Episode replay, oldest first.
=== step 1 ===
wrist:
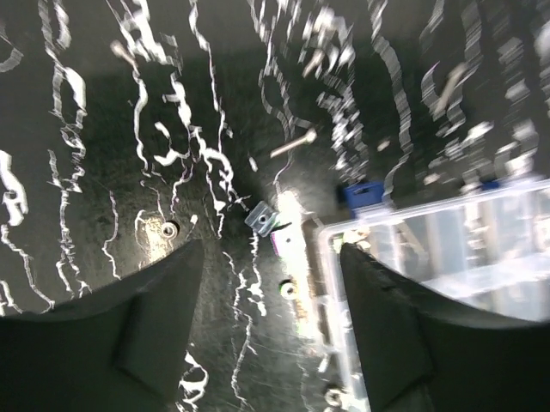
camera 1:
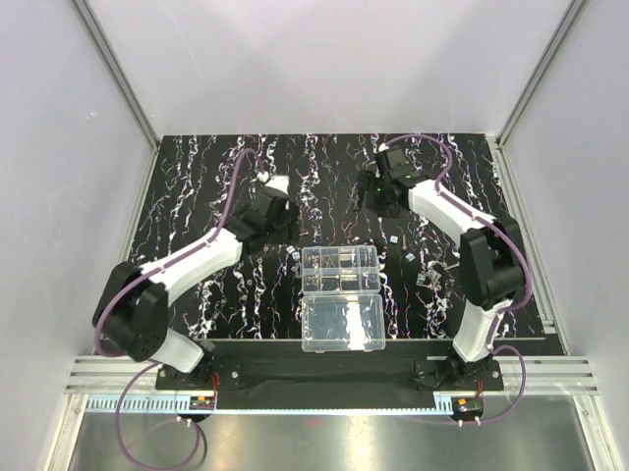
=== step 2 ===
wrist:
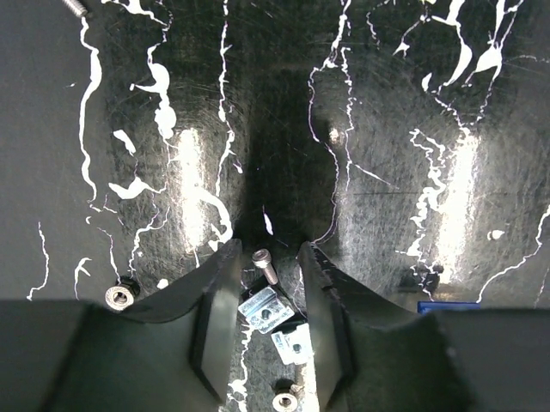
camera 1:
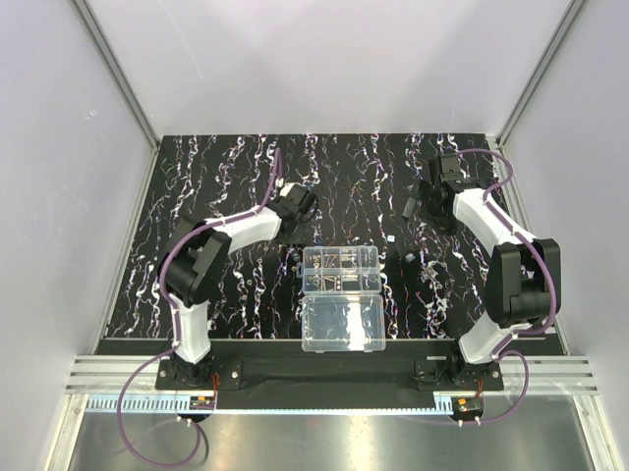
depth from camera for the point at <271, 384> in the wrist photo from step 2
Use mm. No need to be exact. 177
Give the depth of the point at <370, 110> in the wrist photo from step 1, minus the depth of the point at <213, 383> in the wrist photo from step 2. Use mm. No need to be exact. 172
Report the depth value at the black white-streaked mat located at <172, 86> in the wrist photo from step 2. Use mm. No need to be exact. 131
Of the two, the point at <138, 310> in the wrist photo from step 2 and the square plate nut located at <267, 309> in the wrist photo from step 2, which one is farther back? square plate nut located at <267, 309> in the wrist photo from step 2
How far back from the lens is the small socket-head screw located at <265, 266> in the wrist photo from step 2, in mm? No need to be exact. 153
